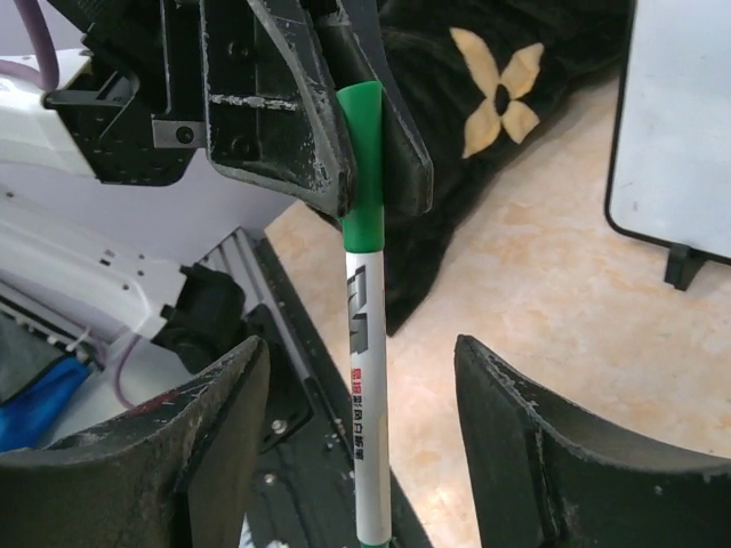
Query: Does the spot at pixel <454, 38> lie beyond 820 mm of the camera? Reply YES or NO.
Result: NO.
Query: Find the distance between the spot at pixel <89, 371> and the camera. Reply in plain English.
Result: Maybe 776 mm.
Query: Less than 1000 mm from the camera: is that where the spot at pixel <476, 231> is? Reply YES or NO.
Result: YES.
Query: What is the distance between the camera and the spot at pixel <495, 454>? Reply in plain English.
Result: 102 mm or so.
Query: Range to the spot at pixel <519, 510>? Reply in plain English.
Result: About 86 mm from the camera.
